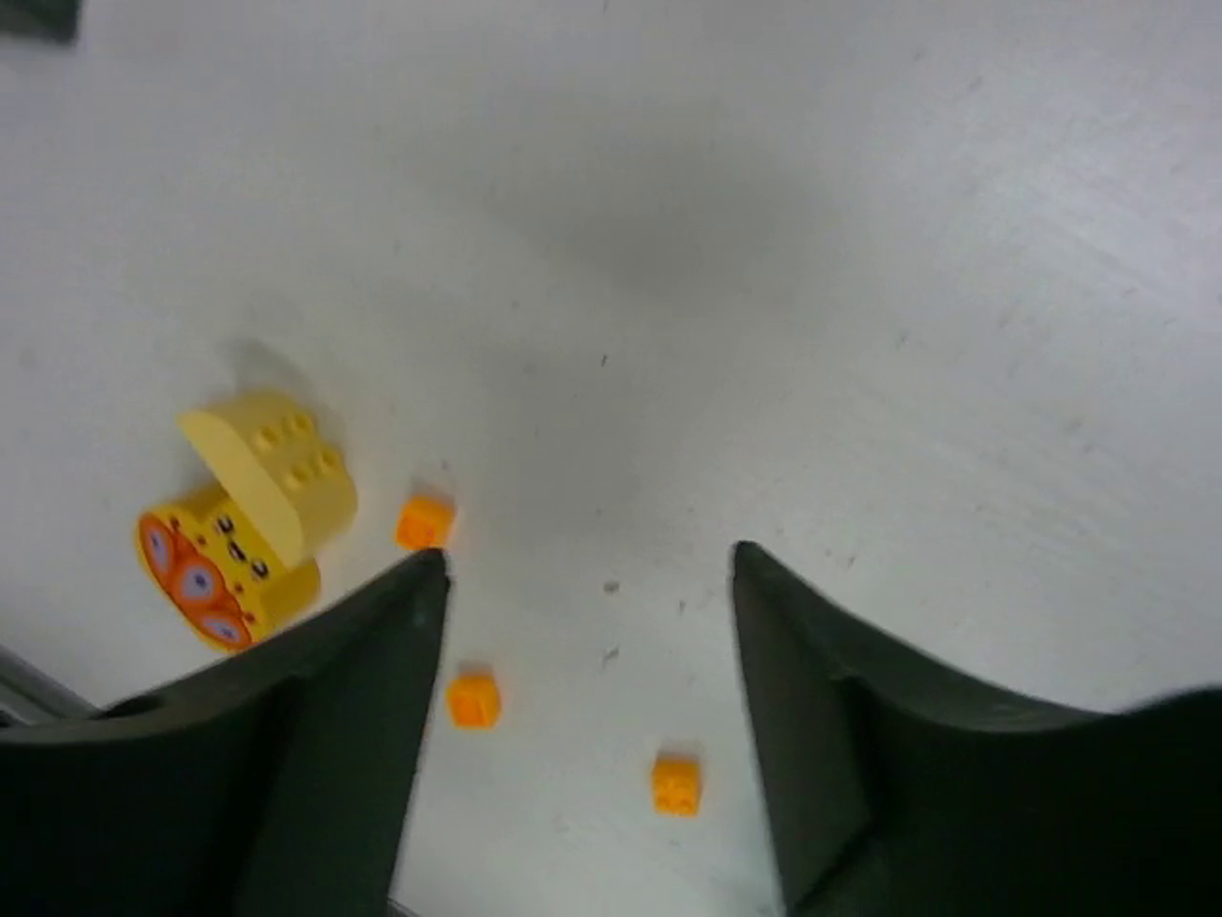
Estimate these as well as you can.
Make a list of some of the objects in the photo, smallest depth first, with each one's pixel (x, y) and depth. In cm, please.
yellow toy block: [266, 451]; 24.6 cm
orange cube: [424, 520]; 25.8 cm
yellow toy block: [201, 549]; 26.1 cm
yellow toy block: [676, 780]; 27.0 cm
yellow toy block: [472, 698]; 27.8 cm

